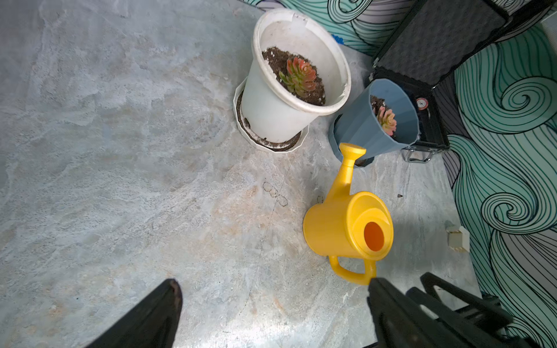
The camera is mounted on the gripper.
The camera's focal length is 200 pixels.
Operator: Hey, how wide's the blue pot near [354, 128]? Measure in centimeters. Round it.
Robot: The true width of the blue pot near [354, 128] is 12 centimeters.
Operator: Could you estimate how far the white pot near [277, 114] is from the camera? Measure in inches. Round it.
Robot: The camera is separated from the white pot near [277, 114] by 12 inches.
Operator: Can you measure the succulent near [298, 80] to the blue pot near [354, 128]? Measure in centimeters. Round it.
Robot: The blue pot near [354, 128] lies at a distance from the succulent near [298, 80] of about 16 centimeters.
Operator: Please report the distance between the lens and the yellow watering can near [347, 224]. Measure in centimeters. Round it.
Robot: Relative to the camera, the yellow watering can near [347, 224] sits at a depth of 28 centimeters.
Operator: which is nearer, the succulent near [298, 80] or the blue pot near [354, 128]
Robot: Comparing how far the succulent near [298, 80] and the blue pot near [354, 128] are from the camera, the nearer is the succulent.
